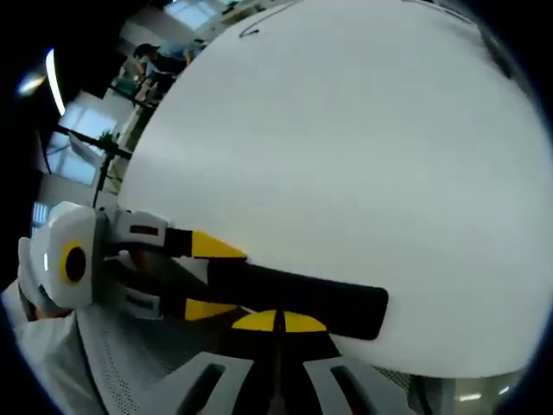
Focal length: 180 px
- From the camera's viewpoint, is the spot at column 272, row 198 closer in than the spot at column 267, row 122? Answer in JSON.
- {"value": true}
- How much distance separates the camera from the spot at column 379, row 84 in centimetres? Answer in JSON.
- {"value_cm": 13.3}
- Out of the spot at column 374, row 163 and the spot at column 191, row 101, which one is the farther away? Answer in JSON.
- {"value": "spot at column 191, row 101"}
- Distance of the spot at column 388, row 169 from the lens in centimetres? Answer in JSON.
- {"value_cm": 12.2}
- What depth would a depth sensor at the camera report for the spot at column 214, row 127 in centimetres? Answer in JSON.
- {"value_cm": 24.4}
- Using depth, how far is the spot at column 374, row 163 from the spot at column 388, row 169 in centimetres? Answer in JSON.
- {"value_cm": 1.3}
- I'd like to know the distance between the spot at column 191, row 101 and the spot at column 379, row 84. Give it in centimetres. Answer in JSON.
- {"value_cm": 40.6}
